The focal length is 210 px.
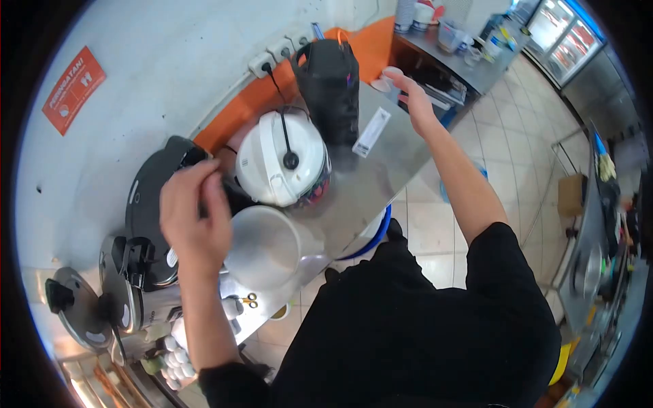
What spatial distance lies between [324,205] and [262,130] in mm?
493

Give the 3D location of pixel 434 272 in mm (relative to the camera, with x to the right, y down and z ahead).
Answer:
(767, 472, 1480)

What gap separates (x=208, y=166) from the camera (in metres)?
0.189

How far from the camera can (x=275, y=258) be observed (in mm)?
575

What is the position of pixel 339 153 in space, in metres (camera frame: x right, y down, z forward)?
(0.008, -0.251, 0.874)

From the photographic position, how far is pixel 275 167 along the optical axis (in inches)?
18.70

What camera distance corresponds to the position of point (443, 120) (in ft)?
4.129

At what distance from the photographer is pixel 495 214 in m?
0.298

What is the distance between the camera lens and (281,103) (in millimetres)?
788

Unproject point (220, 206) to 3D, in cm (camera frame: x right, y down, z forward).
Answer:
(-12.7, -0.7, 20.4)

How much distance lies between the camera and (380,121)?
28.83 inches

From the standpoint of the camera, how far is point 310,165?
20.09 inches

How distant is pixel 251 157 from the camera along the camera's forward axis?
1.676 ft

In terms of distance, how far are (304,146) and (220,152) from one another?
1.677ft

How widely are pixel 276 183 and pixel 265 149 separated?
0.301ft
